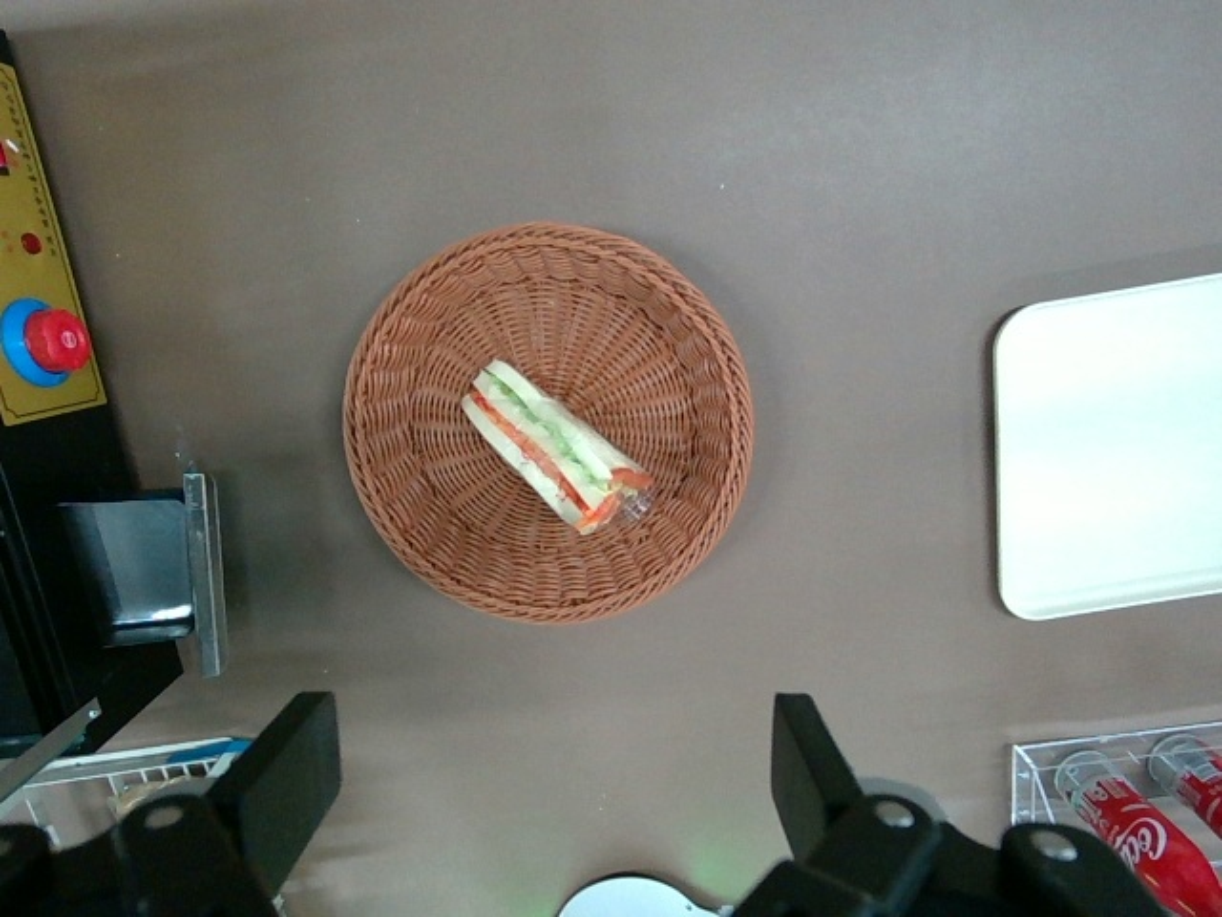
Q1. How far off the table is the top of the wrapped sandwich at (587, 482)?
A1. 13.0 cm

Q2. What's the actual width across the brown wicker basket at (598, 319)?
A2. 29.1 cm

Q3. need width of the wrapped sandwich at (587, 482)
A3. 5.2 cm

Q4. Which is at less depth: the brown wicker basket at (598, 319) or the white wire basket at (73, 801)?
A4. The brown wicker basket

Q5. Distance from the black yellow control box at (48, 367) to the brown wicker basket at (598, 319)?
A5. 38.2 cm

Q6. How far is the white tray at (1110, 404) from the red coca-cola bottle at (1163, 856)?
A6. 35.9 cm

